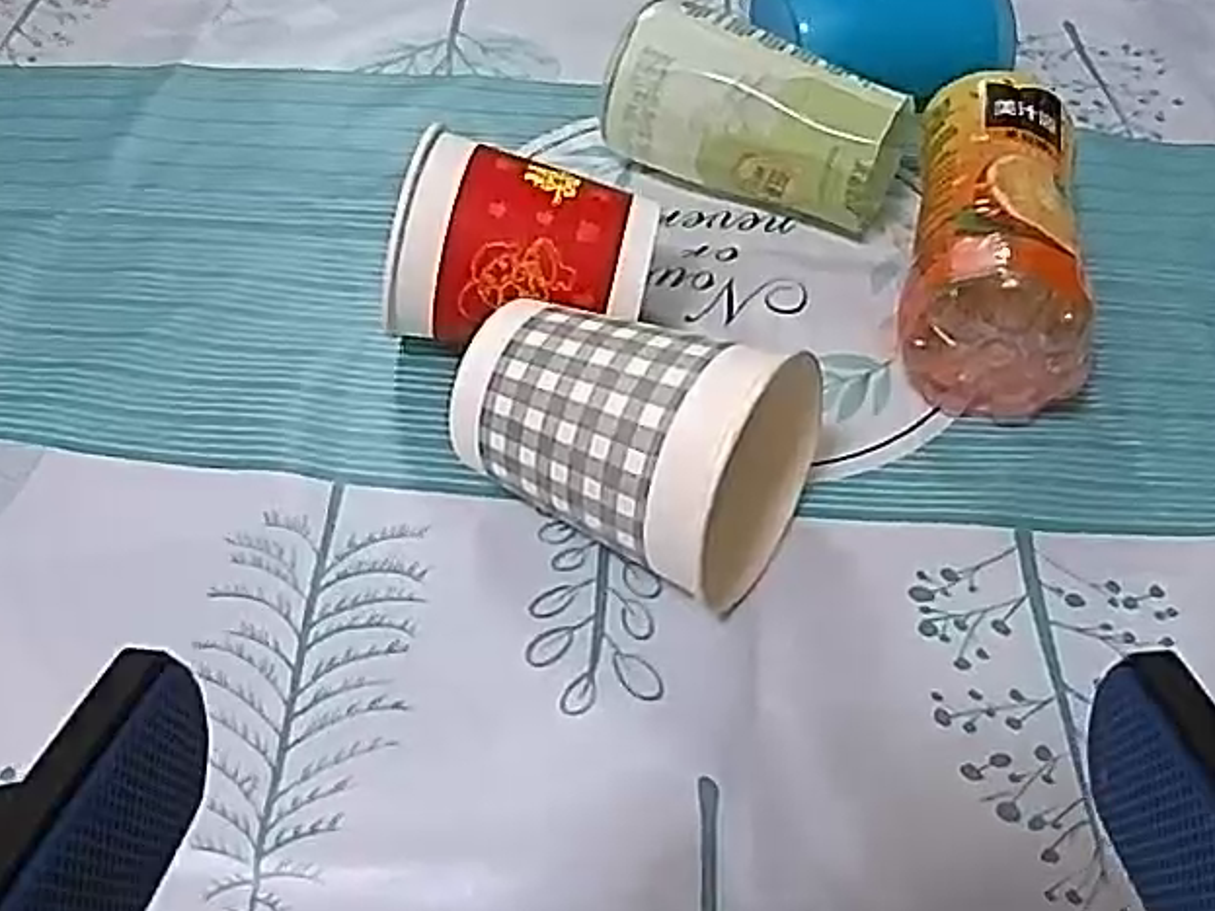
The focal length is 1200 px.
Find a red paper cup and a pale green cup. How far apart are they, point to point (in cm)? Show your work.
Red paper cup: pixel (517, 238), depth: about 35.6 cm
Pale green cup: pixel (763, 141), depth: about 42.1 cm
Gap across the image: about 9.0 cm
Depth gap = 42.1 - 35.6 = 6.5 cm
Distance = sqrt(gap across the image^2 + depth gap^2) = sqrt(9.0^2 + 6.5^2) = 11.1 cm
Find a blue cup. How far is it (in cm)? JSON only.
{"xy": [890, 14], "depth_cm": 47.8}
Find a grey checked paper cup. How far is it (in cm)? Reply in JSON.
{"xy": [628, 439], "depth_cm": 29.8}
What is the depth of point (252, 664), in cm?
30.6
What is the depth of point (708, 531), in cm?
29.9
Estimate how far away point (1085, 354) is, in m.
0.362
